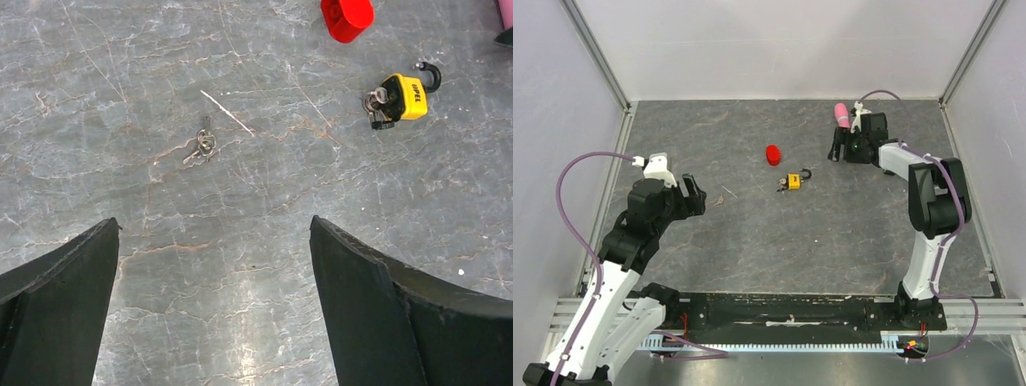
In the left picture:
Which way to the small yellow padlock @ (406, 96) from the tool tip, left or right? Reply in plain English.
The small yellow padlock @ (406, 96)? right.
Robot, how far are your fingertips from the red rounded plastic block @ (346, 7)? Reply in plain English.
Close to 34.3cm.
I need the approach-axis distance from the fingertips to the small yellow padlock @ (406, 96). Reply in plain English.
Roughly 23.6cm ahead of the tips.
